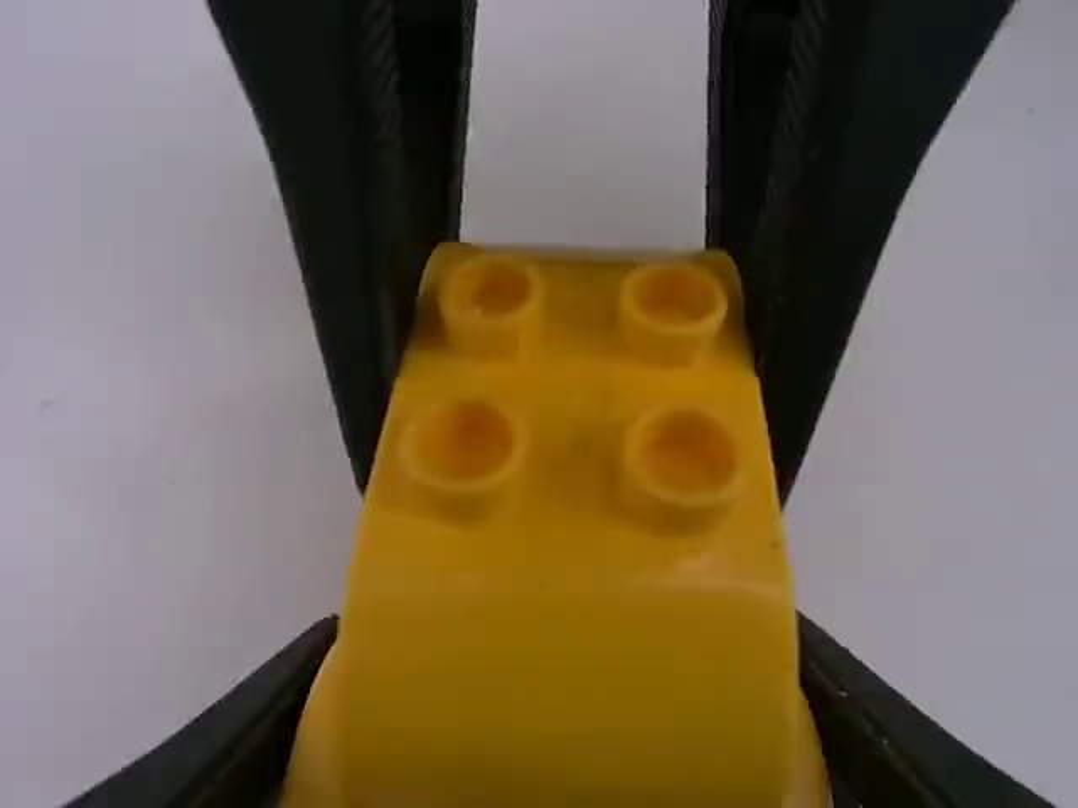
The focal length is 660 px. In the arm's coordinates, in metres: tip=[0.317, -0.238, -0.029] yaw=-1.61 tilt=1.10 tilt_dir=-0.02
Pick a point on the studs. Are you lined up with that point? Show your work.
Studs: at (677, 460)
Where the gripper would land, going straight down: (556, 648)
Gap right in the image ≈ 0.012 m
Gap up in the image ≈ 0.000 m
Image right, in the arm's axes = (cos(yaw), sin(yaw)) = (cos(-1.61), sin(-1.61)) = (-0.039, -0.999)
Image up, in the arm's axes = (-sin(yaw), cos(yaw)) = (0.999, -0.039)
Move = gap right × image right + gap up × image up = 0.012 × (-0.039, -0.999) + 0.000 × (0.999, -0.039) = (0.000, -0.012) m
Target = tip + move = (0.317, -0.238) + (0.000, -0.012) = (0.317, -0.250) m
Length of the move = √(0.000² + (-0.012)²) = 0.012 m
Lined up (within 0.02 m)? 0.012 < 0.02, so yes
